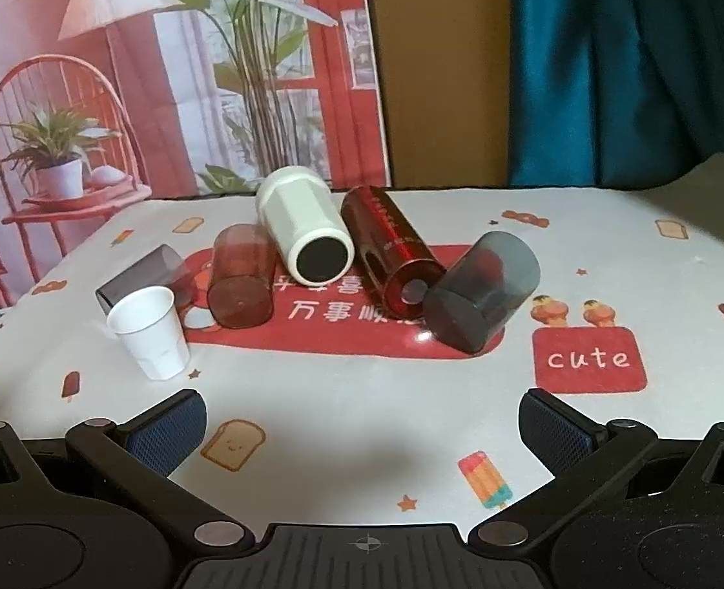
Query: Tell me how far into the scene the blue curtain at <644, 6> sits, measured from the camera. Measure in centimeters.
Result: It's roughly 38.7 centimeters from the lens.
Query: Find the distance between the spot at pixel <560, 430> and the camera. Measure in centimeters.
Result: Roughly 10.1 centimeters.
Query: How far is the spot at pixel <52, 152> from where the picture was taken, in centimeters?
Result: 87.8 centimeters, roughly.
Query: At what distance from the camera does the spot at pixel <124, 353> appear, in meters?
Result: The depth is 0.451 meters.
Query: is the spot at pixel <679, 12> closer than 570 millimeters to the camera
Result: yes
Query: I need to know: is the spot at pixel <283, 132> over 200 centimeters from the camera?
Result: no
